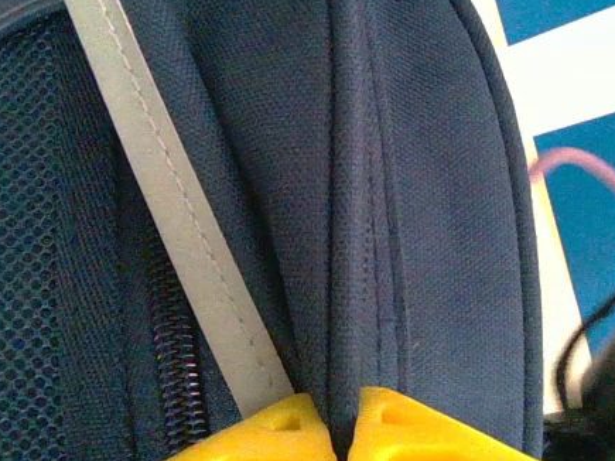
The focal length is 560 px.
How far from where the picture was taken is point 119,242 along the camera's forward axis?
118mm

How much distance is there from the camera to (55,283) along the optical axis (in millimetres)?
118

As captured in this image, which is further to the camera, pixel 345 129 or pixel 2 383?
pixel 2 383

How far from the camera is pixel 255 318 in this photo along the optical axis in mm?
91

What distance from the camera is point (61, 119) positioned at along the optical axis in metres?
0.127

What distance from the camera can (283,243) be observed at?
0.294 feet

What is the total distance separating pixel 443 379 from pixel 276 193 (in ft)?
0.156

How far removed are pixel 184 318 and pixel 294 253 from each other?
0.034 meters

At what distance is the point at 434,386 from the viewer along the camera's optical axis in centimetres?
10.3

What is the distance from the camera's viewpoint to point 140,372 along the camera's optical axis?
0.109m

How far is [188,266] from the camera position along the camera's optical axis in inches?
3.63

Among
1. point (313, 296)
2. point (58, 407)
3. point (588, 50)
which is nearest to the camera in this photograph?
point (313, 296)

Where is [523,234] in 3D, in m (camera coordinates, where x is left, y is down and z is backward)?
(-0.045, 0.001, -0.114)

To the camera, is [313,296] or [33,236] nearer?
[313,296]

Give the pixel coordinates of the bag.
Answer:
(420,159)

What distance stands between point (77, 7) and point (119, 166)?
35 mm

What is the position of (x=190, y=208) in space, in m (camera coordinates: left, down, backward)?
(0.019, -0.004, -0.094)

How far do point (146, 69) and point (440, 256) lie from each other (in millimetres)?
64
